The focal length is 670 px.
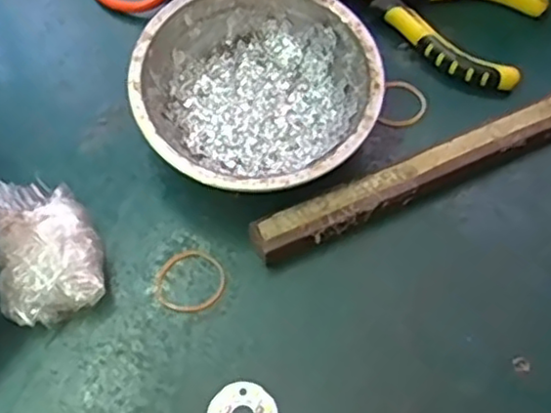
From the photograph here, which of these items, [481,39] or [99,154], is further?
[481,39]

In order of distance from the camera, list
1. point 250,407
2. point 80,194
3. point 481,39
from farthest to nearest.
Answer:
point 481,39 > point 80,194 > point 250,407

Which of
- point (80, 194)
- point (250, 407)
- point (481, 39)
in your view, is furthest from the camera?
point (481, 39)

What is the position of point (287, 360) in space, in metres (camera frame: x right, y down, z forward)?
(0.006, 0.073, 0.316)

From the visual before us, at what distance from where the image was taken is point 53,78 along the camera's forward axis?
15.64 inches

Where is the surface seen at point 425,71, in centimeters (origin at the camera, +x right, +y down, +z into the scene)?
(8.9, -8.0, 39.9)

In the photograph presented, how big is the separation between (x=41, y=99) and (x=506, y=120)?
0.264 m

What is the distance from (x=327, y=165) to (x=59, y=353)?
156 mm

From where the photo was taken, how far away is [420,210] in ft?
1.158

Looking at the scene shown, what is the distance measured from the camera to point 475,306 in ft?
1.091

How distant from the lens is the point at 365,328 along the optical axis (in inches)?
12.76

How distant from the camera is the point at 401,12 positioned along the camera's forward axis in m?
0.400

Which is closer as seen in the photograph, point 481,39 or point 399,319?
point 399,319

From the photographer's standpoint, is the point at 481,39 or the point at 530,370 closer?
the point at 530,370

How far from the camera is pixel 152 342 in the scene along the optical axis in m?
0.321

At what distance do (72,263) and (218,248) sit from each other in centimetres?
7.2

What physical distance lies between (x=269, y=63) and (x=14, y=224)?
6.62 inches

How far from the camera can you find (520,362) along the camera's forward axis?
1.043ft

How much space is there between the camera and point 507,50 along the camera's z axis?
408 millimetres

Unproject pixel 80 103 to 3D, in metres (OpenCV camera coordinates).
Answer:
(-0.113, -0.059, 0.388)

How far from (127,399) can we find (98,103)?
0.172 m

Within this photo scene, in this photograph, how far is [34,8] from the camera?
1.379ft

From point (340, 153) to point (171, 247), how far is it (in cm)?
9.8
